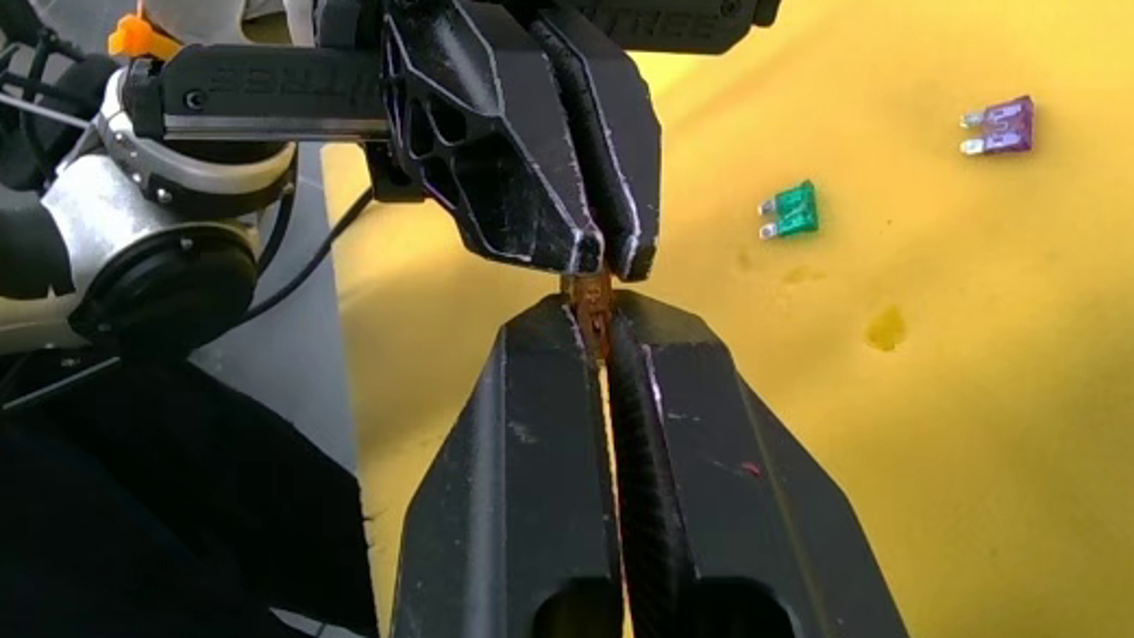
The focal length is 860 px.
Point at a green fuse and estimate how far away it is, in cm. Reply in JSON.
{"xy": [793, 207], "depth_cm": 27.6}
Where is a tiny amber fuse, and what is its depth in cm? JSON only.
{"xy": [593, 297], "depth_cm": 8.8}
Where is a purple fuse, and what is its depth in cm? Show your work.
Pixel: (997, 129)
Edges: (963, 130), (1032, 123)
Size in the image = √((1032 − 963)² + (130 − 123)²) = 69 px
Actual size ≈ 2.0 cm
Depth = focal length × actual size / size in the image = 860 × 2.0 / 69 = 24.9 cm
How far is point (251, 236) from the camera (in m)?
0.329
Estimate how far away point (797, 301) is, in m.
0.258
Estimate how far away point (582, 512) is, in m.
0.063
